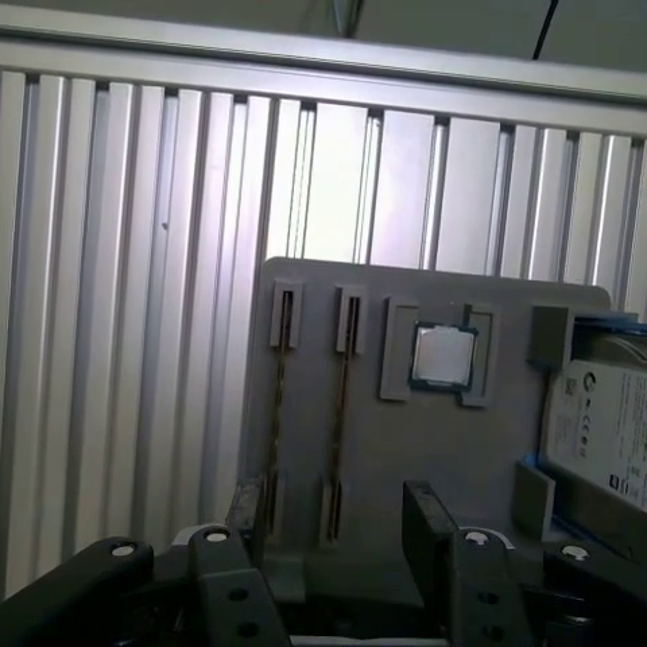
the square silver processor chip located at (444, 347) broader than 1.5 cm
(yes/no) Yes.
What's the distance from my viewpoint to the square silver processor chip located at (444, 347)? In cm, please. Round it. About 30 cm.
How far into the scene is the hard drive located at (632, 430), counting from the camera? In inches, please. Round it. About 9 in.
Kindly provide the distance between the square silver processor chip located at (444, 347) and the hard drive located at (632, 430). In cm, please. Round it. About 10 cm.
